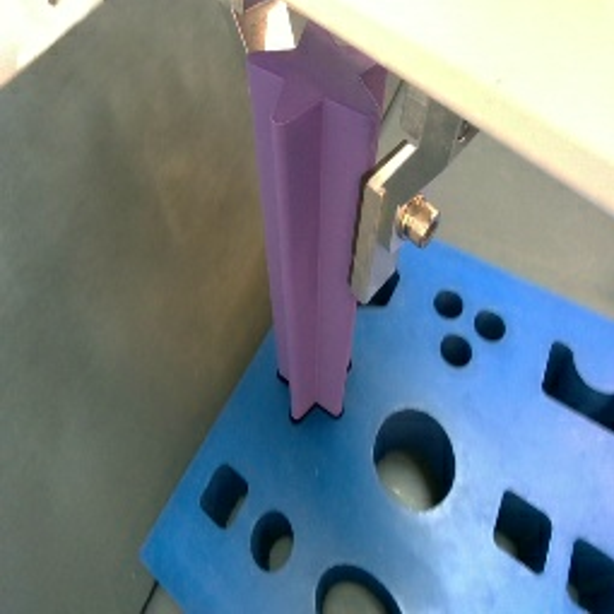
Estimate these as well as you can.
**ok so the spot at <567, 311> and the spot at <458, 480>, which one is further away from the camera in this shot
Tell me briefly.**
The spot at <567, 311>, by depth.

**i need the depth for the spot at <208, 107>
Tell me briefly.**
11.2 inches.

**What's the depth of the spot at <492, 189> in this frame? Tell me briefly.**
Depth: 14.1 inches.

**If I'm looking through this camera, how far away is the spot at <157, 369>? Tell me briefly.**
The spot at <157, 369> sits about 9.7 inches away.

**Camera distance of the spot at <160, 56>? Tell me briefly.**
That's 10.5 inches.

